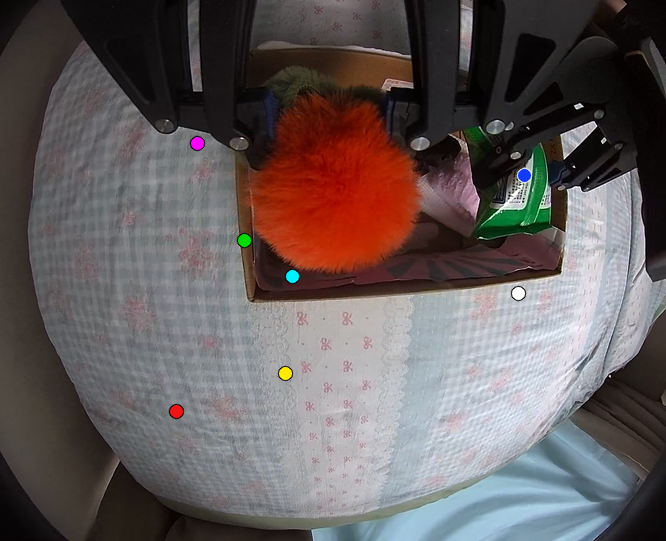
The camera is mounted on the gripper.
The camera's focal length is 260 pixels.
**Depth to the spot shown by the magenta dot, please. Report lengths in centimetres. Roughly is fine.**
21

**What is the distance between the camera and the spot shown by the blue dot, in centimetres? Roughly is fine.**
12

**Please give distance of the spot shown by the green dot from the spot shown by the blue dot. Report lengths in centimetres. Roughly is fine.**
18

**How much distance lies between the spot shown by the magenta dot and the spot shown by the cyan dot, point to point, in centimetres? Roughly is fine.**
17

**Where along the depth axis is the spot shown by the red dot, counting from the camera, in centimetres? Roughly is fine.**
25

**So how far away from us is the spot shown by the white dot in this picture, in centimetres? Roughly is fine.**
31

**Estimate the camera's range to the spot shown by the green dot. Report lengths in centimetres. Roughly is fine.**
14

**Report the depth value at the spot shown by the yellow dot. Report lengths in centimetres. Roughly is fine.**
27

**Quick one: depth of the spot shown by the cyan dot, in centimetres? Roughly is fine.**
18

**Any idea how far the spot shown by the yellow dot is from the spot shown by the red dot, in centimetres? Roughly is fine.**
17

